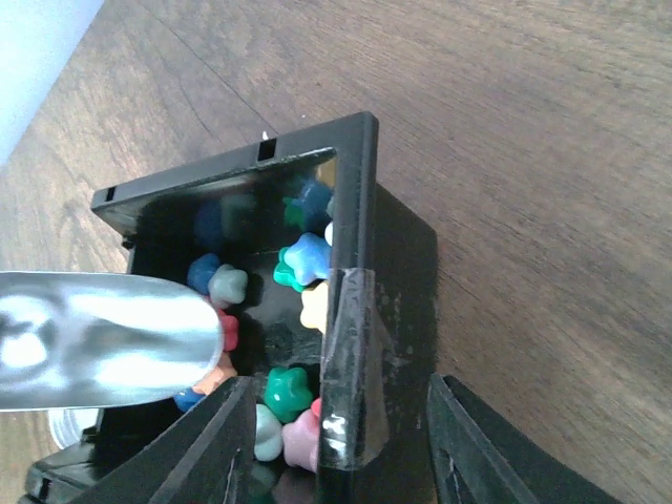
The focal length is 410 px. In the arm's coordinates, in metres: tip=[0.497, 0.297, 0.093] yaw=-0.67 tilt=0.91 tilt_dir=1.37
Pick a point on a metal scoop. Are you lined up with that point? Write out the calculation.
Metal scoop: pixel (91, 340)
Spot straight below the gripper: (340, 399)
Gap right in the image ≈ -0.132 m
Gap up in the image ≈ 0.023 m
Image right, in the arm's axes = (cos(yaw), sin(yaw)) = (cos(-0.67), sin(-0.67)) = (0.784, -0.621)
Image up, in the arm's axes = (-sin(yaw), cos(yaw)) = (0.621, 0.784)
Move = gap right × image right + gap up × image up = -0.132 × (0.784, -0.621) + 0.023 × (0.621, 0.784) = (-0.089, 0.100) m
Target = tip + move = (0.497, 0.297) + (-0.089, 0.100) = (0.408, 0.397) m
Length of the move = √((-0.089)² + 0.100²) = 0.134 m
Lined up (within 0.02 m)? 0.134 ≥ 0.02, so no
